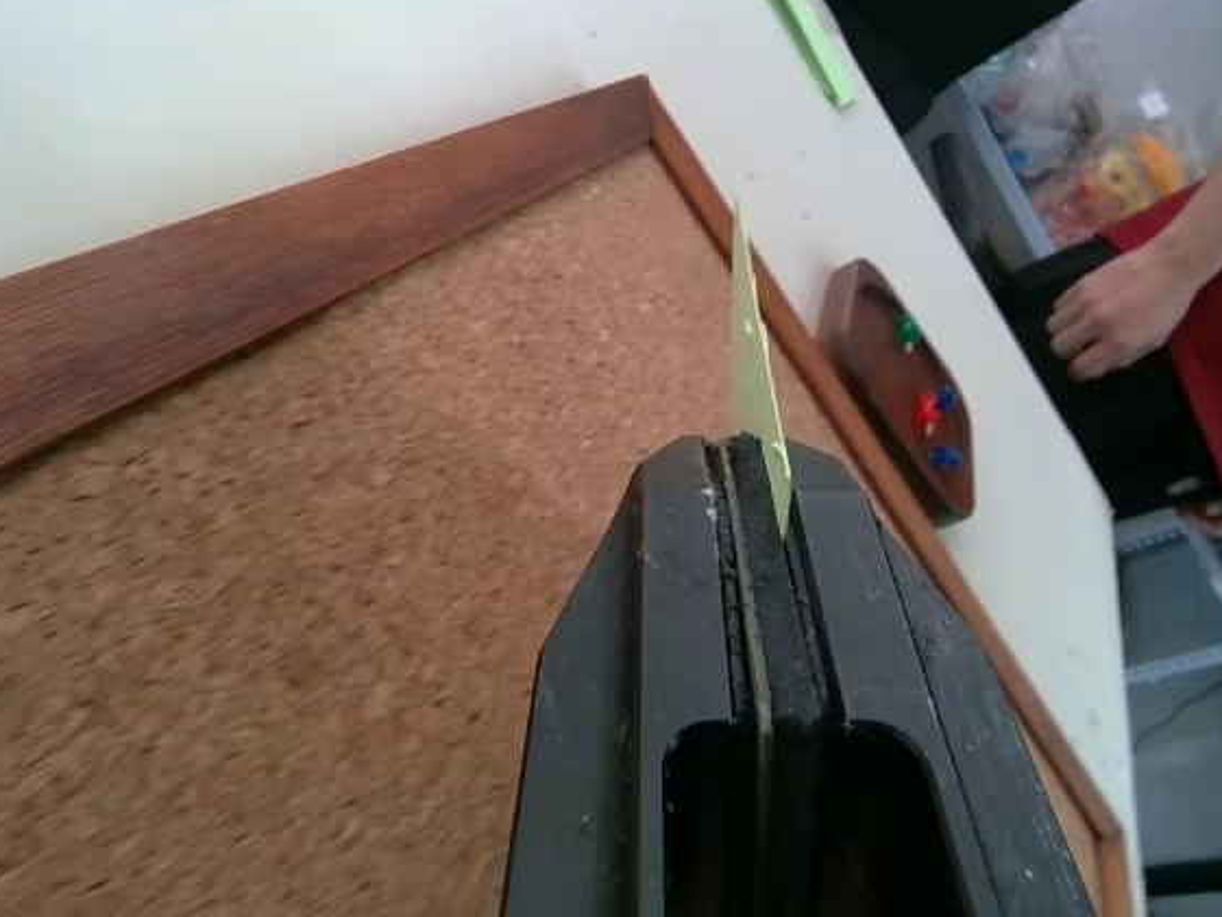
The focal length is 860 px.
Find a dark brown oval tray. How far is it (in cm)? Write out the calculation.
Pixel: (894, 414)
Edge pixels: (830, 276), (973, 499)
Apparent size = √((973 - 830)² + (499 - 276)²) = 265 px
Real size ≈ 10.3 cm
Distance = focal length × real size / apparent size = 860 × 10.3 / 265 = 33.4 cm
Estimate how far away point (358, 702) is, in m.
0.112
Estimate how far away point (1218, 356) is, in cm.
81.6
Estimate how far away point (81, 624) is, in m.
0.091
